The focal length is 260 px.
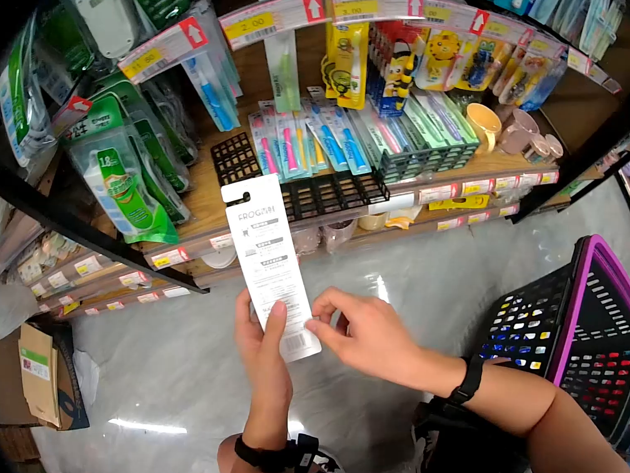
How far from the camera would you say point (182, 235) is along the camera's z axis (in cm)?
47.2

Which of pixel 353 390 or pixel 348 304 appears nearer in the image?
pixel 348 304

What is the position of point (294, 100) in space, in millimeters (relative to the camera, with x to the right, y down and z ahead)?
(-40, -238, 402)

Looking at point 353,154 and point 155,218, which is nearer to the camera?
point 155,218

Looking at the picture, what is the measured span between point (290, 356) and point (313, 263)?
0.532 metres

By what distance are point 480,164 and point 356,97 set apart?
0.366 m

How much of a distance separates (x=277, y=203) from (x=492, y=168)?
0.554 m

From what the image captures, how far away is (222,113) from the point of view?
0.378m

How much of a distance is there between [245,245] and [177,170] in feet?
0.943

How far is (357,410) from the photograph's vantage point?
0.653m

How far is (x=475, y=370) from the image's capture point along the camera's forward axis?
0.736ft

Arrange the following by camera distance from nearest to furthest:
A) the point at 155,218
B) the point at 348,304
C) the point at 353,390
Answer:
the point at 348,304
the point at 155,218
the point at 353,390

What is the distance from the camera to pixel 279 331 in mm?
267

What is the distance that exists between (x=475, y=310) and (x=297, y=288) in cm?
74.9

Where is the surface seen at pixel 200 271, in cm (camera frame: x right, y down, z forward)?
(-35.2, 10.3, 72.7)

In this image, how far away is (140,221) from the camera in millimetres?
376

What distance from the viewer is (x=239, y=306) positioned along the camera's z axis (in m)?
0.288

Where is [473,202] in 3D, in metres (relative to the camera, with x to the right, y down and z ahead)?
(0.517, -0.121, 0.724)

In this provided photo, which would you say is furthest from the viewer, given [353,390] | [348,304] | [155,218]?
[353,390]

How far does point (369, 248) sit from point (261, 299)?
1.935 feet

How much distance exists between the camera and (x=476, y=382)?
0.214 meters

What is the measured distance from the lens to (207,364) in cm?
74.4
